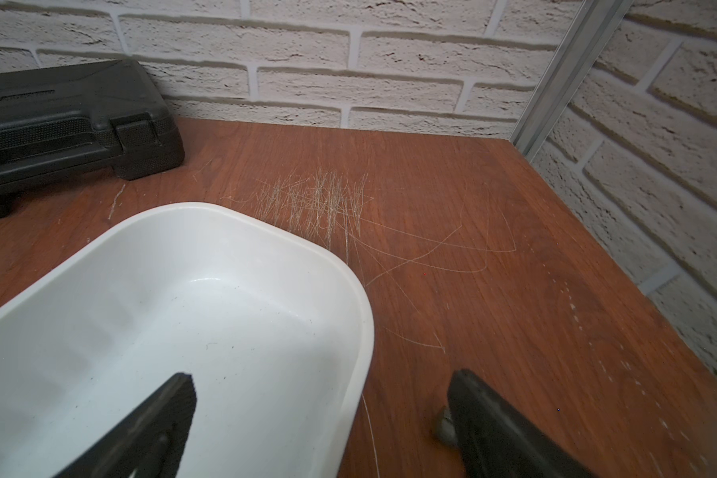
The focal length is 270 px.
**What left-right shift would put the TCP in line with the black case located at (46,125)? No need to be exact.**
left 10 in

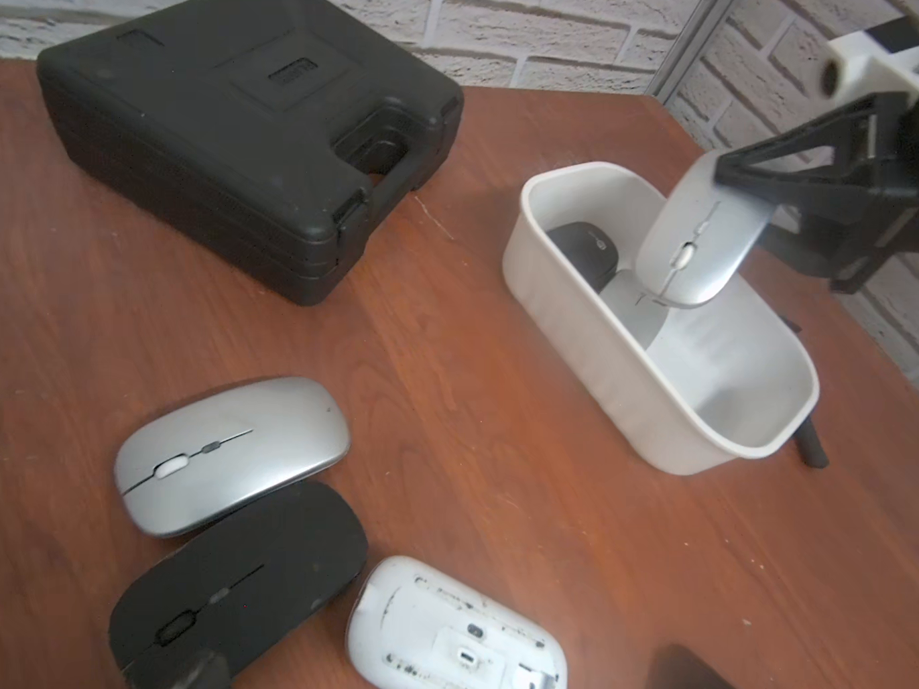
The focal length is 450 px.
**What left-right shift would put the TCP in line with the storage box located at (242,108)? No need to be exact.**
left 5 in

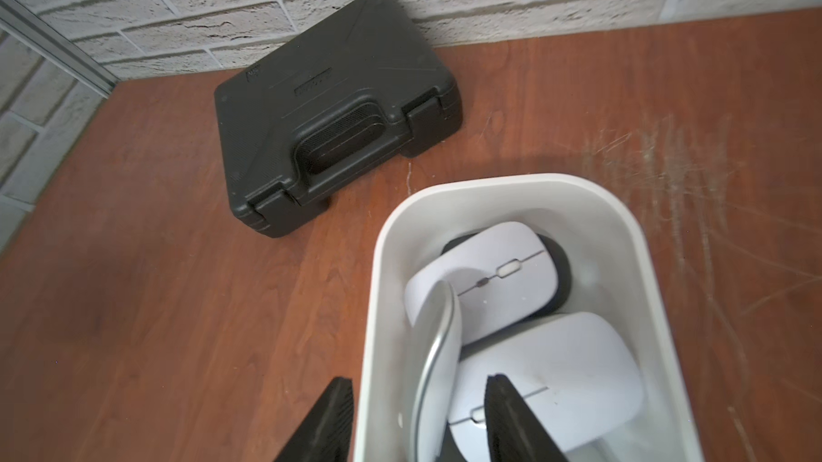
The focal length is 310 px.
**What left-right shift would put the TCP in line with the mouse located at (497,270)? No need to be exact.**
right 2 in

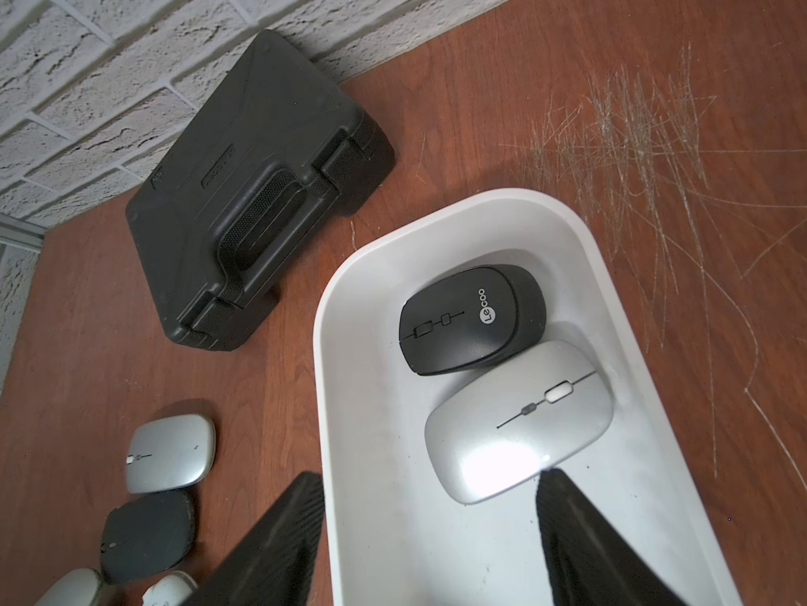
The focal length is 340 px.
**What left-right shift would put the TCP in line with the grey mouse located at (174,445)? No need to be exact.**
left 9 in

